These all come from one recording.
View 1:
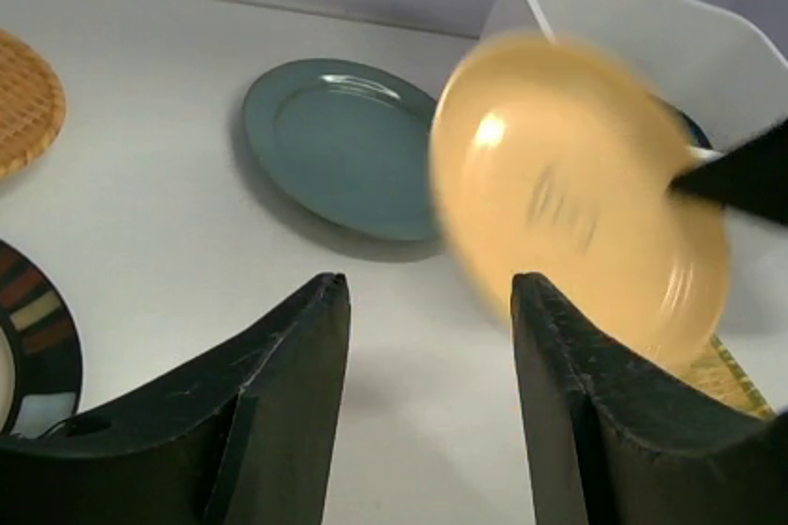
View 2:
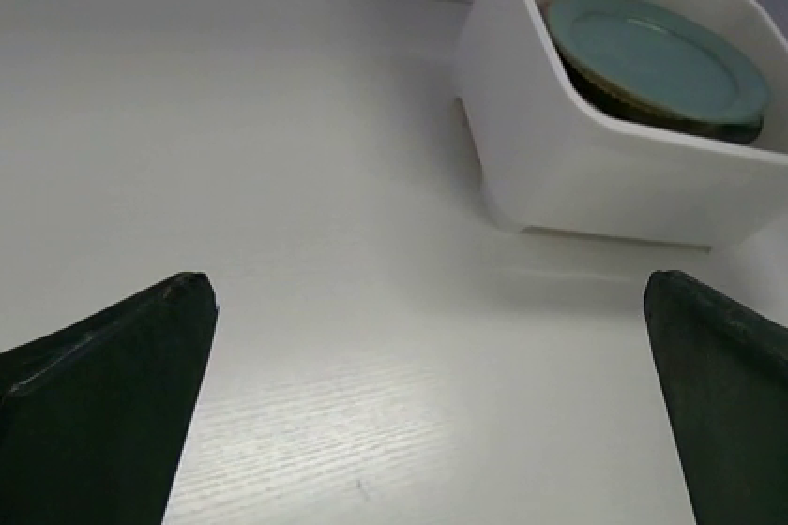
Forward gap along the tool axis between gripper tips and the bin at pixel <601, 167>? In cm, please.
29.3 centimetres
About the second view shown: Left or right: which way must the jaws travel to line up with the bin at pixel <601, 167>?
right
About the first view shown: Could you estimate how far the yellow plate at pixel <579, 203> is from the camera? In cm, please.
41.0 centimetres
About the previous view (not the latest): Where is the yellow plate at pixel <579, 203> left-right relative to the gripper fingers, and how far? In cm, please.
right: 7.5 centimetres
